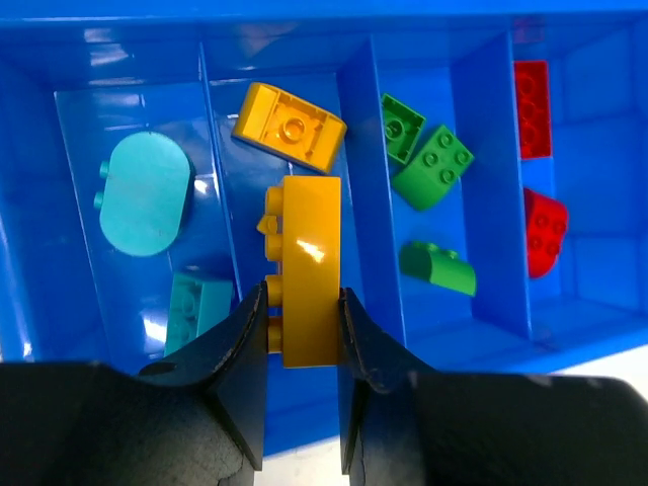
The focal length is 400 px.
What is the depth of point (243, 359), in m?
0.08
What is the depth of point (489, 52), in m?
0.23
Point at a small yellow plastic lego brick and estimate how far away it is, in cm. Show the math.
Pixel: (277, 122)
Opposite edges: (242, 106), (339, 147)
Span in pixels = √((339 − 242)² + (147 − 106)²) = 105 px
True span ≈ 6.0 cm
Depth = focal length × true span / span in pixels = 400 × 6.0 / 105 = 22.9 cm
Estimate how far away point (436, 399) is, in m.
0.03
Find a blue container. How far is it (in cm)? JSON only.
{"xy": [93, 75], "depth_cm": 19.6}
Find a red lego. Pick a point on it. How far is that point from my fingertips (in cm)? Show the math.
Where the fingertips would meet: at (306, 292), depth ≈ 14.9 cm
Red lego: at (548, 217), depth ≈ 27.8 cm
Forward = object depth − fingertip depth = 27.8 − 14.9 = 12.9 cm
Right of the fingertips ≈ 16.5 cm
Down from the fingertips ≈ -3.8 cm
Straight-line distance = √(forward² + right² + down²) = √(12.9² + 16.5² + (-3.8)²) = 21.3 cm
